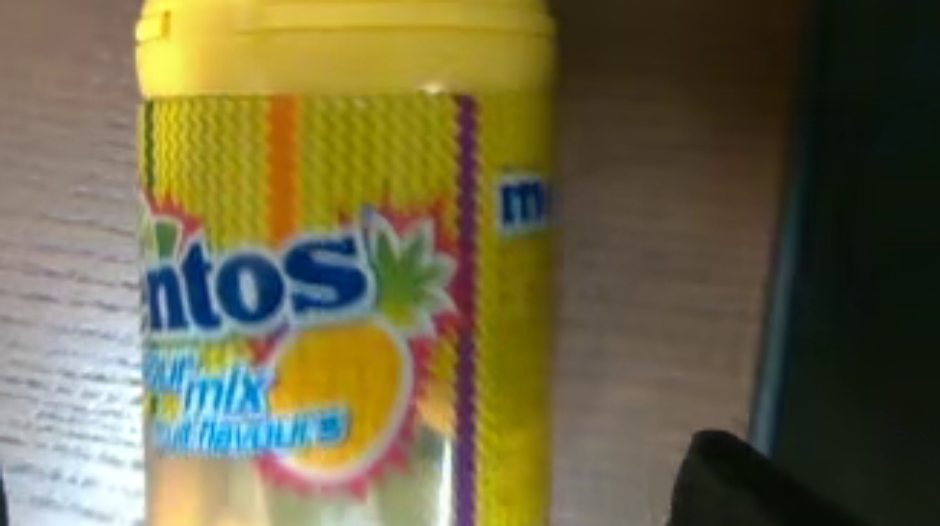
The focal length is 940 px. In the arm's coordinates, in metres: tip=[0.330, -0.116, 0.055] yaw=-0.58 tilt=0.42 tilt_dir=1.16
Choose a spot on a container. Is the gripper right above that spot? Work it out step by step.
Container: at (342, 44)
Where the gripper would land: (330, 445)
Gap right in the image ≈ 0.000 m
Gap up in the image ≈ 0.045 m
Image right, in the arm's axes = (cos(yaw), sin(yaw)) = (cos(-0.58), sin(-0.58)) = (0.836, -0.548)
Image up, in the arm's axes = (-sin(yaw), cos(yaw)) = (0.548, 0.836)
Move = gap right × image right + gap up × image up = 0.000 × (0.836, -0.548) + 0.045 × (0.548, 0.836) = (0.025, 0.038) m
Goal = tip + move = (0.330, -0.116) + (0.025, 0.038) = (0.355, -0.078) m
Distance to move = √(0.025² + 0.038²) = 0.045 m
Lined up (within 0.02 m)? 0.045 ≥ 0.02, so no
